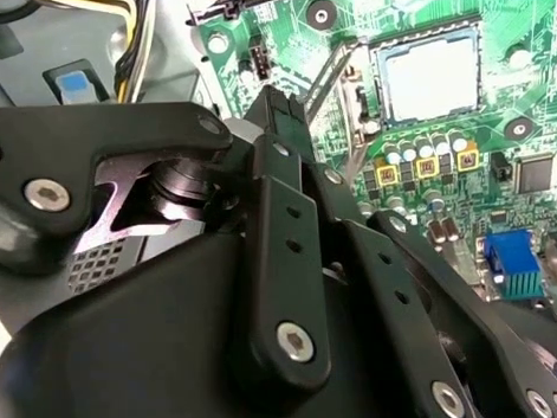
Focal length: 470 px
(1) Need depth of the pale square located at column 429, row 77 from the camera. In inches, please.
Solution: About 7.8 in.
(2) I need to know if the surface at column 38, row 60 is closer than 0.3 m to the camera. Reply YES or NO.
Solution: YES.
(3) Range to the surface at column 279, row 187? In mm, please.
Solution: About 104 mm.
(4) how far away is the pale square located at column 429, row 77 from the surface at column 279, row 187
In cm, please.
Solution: About 12.4 cm.
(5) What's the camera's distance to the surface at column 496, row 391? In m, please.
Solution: About 0.097 m.
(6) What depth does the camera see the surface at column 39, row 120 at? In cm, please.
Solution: About 8.5 cm.
